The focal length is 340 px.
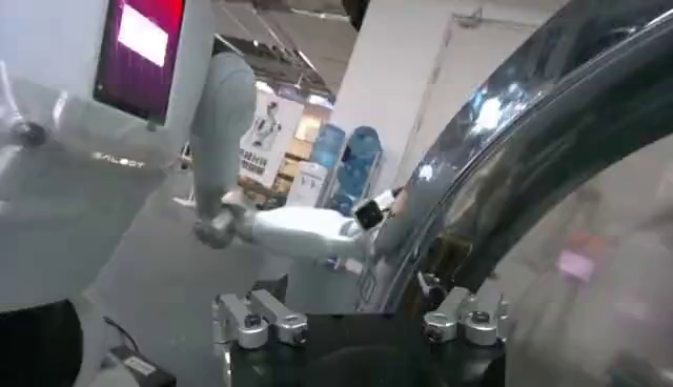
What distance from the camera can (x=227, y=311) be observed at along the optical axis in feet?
0.46

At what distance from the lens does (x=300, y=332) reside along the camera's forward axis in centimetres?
13.0

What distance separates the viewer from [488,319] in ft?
0.46

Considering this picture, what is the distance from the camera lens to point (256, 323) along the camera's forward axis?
0.434ft
